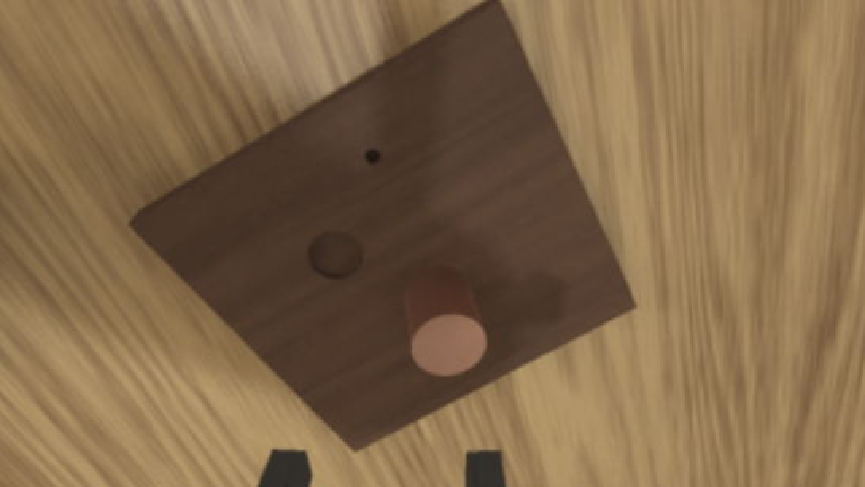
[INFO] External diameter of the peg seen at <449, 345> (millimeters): 20
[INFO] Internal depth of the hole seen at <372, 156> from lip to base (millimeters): 5
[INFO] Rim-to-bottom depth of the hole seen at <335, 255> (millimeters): 3
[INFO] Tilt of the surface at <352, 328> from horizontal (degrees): 0
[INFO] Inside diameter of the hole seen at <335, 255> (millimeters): 16
